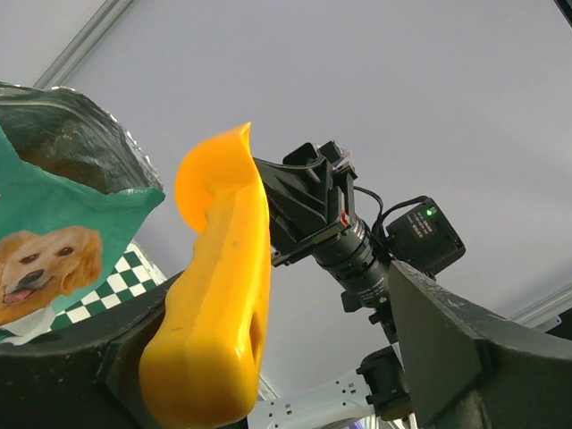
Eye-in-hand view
**Question:** Estimate depth: point column 332, row 101. Reply in plain English.
**Answer:** It's 77.2cm away.

**Question:** camera distance: point column 325, row 291 less than point column 145, row 409? True or false?
**Answer:** False.

**Question:** Out of point column 259, row 246 and point column 465, row 334, which one is the farther away? Reply in plain English.
**Answer:** Looks like point column 259, row 246.

**Question:** Tell me how far it is between point column 259, row 246 and point column 465, row 334. Reply in plain English.
**Answer:** They're about 6.1cm apart.

